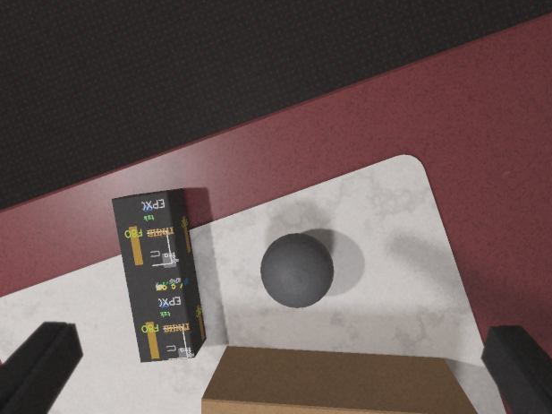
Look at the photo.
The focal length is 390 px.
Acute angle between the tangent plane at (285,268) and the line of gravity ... 67 deg
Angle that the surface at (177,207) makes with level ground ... 90 deg
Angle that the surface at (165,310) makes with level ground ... 0 deg
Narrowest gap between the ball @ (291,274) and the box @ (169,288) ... 4.7cm
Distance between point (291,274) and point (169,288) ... 7.6cm
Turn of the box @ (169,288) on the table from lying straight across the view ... 82 deg
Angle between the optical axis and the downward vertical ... 10 deg
